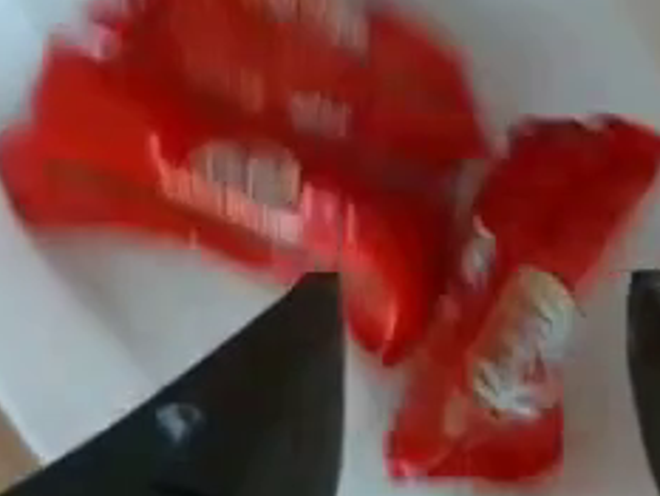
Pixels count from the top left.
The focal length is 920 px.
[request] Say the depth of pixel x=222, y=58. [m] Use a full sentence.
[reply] Pixel x=222, y=58 sits 0.165 m from the camera.
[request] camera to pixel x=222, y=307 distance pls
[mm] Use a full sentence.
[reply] Relative to the camera, pixel x=222, y=307 sits at a depth of 186 mm.
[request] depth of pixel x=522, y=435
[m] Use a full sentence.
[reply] Measured from the camera, pixel x=522, y=435 is 0.176 m away.
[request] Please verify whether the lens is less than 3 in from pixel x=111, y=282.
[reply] nope
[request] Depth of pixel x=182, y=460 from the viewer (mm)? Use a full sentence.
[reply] From where the picture was taken, pixel x=182, y=460 is about 66 mm away.
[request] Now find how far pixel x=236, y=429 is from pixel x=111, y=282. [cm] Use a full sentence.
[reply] Measured in 3D, the distance from pixel x=111, y=282 to pixel x=236, y=429 is 12.3 cm.
